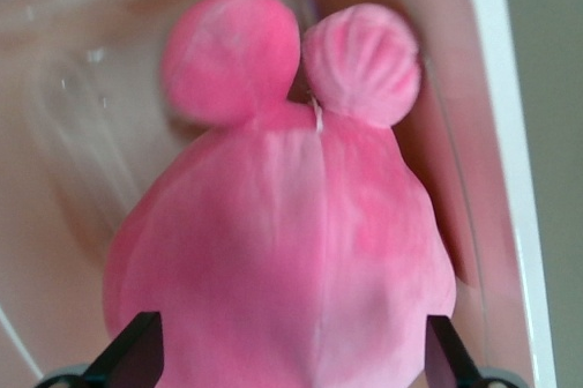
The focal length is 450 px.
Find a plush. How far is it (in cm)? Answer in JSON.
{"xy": [285, 251], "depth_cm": 17.5}
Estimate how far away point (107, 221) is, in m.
0.283
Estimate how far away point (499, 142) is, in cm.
17.1
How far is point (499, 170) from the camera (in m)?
0.179
